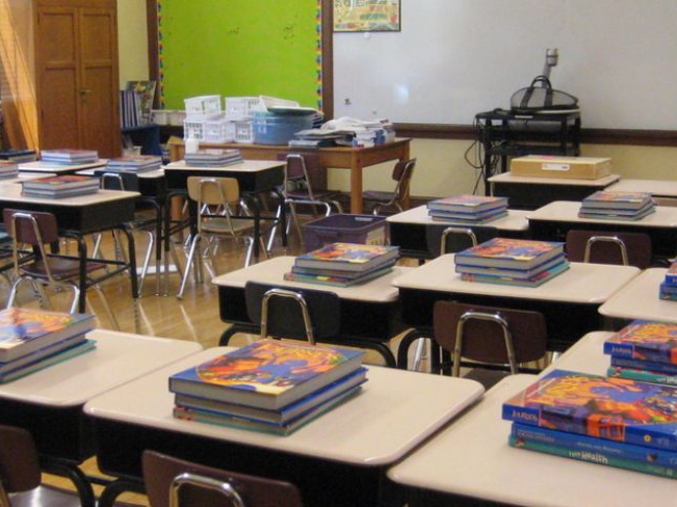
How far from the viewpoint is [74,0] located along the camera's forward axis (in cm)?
914

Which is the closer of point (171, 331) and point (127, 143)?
point (171, 331)

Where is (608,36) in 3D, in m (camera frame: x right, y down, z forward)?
(2.07, -1.66, 8.25)

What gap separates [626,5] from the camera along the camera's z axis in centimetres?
816

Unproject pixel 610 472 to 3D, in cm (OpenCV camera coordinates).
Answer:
(47, 38, 186)

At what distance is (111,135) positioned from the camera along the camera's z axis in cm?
974

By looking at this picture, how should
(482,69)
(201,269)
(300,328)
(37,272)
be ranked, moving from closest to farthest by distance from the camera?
(300,328), (37,272), (201,269), (482,69)

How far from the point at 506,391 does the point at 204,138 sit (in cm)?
662

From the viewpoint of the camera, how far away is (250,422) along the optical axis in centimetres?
206

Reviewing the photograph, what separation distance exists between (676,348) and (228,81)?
8.19m

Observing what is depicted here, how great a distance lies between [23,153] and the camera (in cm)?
804

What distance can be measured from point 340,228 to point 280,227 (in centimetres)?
323

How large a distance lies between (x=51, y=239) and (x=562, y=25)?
4819mm

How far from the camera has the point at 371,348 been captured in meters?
3.39

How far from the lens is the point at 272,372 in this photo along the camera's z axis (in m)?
2.16

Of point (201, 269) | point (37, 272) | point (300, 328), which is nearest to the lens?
point (300, 328)

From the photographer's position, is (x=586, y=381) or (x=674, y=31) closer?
(x=586, y=381)

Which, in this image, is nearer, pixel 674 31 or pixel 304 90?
pixel 674 31

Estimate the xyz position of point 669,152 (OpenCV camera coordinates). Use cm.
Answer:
(253, -78, 823)

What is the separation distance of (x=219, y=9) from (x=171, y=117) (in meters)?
1.13

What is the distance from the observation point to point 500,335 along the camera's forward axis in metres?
3.24

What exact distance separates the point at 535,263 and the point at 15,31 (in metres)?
6.66

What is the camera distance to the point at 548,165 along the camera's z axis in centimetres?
601
